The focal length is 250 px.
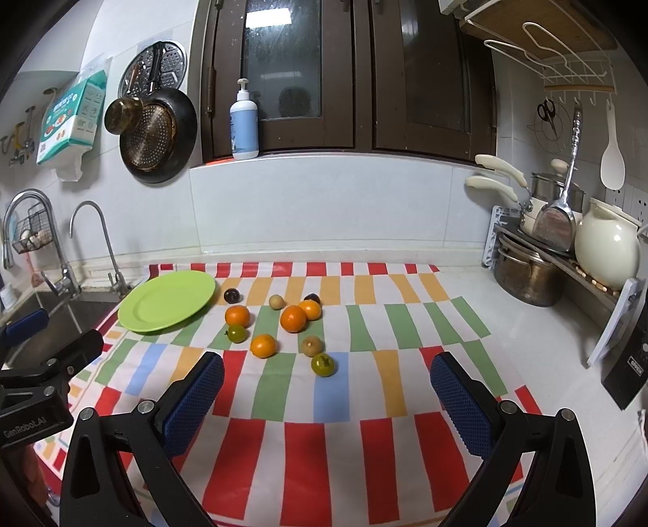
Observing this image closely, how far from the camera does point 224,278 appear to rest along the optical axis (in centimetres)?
51.6

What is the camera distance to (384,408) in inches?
9.58

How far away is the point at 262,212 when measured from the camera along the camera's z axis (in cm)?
50.7

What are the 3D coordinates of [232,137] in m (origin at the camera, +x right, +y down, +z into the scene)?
(-0.199, -0.296, 0.434)

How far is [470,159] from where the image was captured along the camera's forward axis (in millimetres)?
516

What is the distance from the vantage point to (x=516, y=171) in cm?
37.5

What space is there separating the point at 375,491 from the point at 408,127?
64.8 cm

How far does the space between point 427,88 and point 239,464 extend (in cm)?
75.9

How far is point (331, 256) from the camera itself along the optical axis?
1.779 feet

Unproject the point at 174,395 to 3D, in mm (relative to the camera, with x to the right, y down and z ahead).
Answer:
(-55, 42, 70)

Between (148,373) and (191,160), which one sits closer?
(148,373)

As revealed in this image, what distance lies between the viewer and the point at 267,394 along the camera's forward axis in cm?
26.2

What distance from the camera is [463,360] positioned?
29.7cm

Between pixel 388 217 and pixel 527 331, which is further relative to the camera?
pixel 388 217

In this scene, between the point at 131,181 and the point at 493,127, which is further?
the point at 493,127

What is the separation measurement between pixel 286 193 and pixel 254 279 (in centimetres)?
19.2

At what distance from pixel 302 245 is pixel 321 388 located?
13.48 inches

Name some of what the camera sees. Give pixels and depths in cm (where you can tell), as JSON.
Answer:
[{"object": "striped cloth", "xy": [324, 405], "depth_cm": 25.0}, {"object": "empty green plate", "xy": [168, 302], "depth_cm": 41.8}, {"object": "cream jug", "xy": [608, 243]}]
